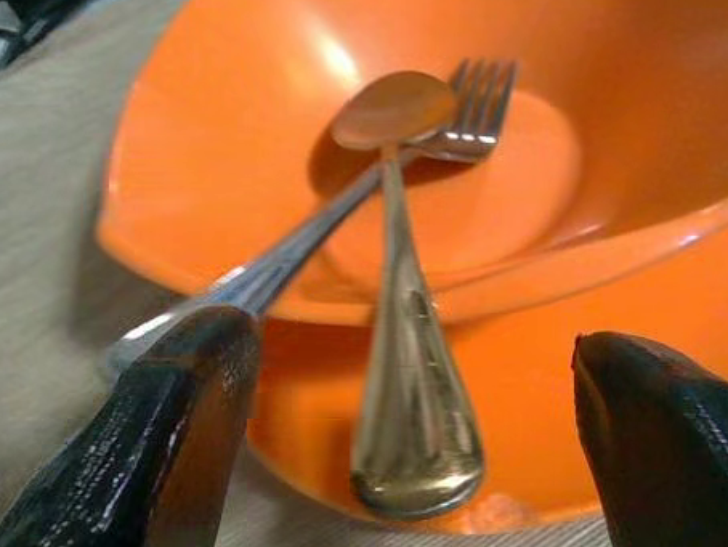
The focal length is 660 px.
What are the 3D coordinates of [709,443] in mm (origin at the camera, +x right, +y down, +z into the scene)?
(36, 18, 67)

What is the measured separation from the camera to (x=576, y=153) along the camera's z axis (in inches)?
8.14

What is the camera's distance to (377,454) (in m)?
0.106

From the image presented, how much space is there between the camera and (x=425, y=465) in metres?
0.102

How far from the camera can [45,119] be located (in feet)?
1.017

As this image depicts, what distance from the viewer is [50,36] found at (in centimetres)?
34.8

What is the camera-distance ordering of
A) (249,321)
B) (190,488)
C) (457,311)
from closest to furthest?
(190,488), (249,321), (457,311)

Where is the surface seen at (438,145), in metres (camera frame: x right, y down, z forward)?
(0.024, -0.040, 0.205)

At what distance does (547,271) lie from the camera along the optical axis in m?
0.125

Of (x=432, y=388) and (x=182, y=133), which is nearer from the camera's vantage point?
(x=432, y=388)

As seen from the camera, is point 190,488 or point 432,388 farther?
point 432,388

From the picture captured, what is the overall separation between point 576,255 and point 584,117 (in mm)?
100

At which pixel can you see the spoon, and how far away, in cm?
[401,292], 12.6 cm

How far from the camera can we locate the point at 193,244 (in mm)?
175

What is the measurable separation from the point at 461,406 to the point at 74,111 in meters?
0.272

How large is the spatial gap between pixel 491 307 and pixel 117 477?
8.1cm

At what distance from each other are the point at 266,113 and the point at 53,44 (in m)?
0.195

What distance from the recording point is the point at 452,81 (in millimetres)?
227
